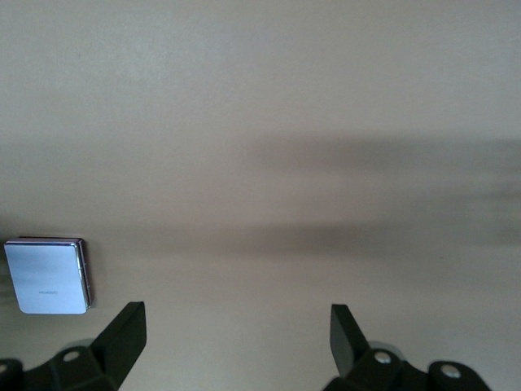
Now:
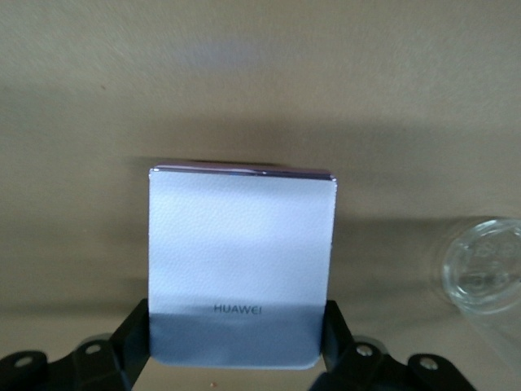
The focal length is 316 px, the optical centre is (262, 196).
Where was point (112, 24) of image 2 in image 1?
[413, 44]
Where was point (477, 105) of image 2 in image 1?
out of view
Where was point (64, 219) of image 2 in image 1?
[374, 150]
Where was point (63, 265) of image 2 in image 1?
[369, 177]
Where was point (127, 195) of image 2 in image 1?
[409, 134]
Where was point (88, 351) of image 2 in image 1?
on the gripper
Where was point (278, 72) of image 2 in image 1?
[499, 57]
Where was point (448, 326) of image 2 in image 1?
out of view
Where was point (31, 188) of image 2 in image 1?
[360, 134]
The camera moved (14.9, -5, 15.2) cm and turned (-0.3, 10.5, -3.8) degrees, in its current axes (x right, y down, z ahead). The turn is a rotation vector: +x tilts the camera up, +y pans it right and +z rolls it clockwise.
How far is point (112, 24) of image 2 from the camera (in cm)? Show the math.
Match in image 1: (413, 44)
Lens distortion: small
With the camera's turn undone = (413, 44) rotated by (0.3, -10.5, 3.8) degrees = (356, 60)
Parallax in x = 356 − 112 = 244 px
Pixels from centre = 356 − 262 = 94 px
Depth = (focal length × move right − pixels from centre × move ahead) ÷ parallax = (316 × 14.9 − 94 × 15.2) ÷ 244 = (4708.4 − 1428.8) ÷ 244 = 3279.6 ÷ 244 = 13.4 cm
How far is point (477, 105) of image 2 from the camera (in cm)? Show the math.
Match in image 1: out of view, so can't triangulate
Depth ≈ 15.9 cm
